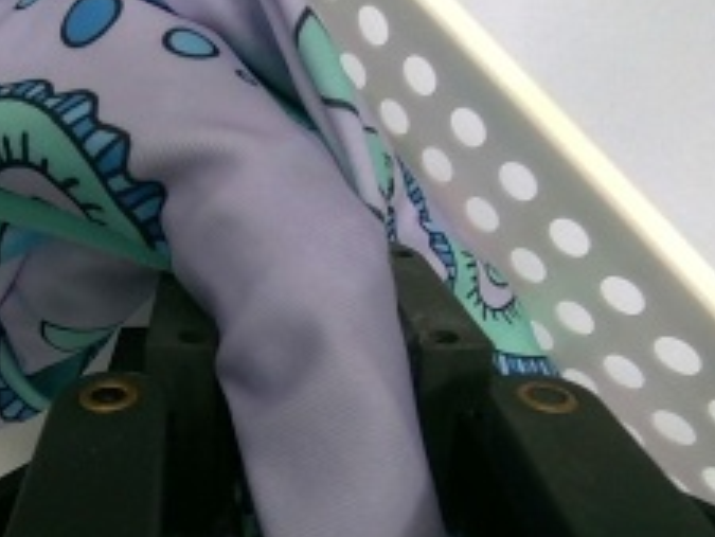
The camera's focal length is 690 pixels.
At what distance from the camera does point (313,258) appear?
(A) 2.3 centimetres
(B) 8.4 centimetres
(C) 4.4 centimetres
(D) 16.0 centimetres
B

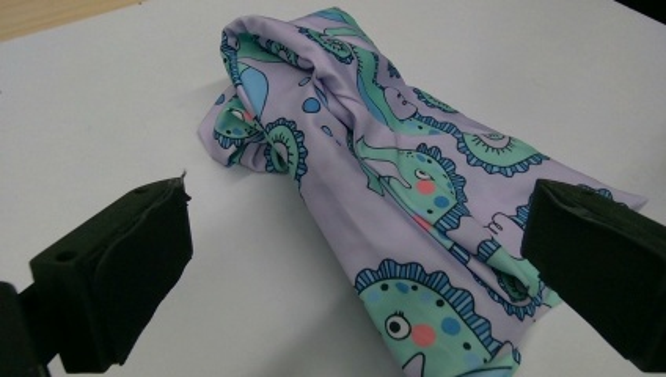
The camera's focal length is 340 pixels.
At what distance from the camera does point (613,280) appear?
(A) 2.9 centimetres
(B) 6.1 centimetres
B

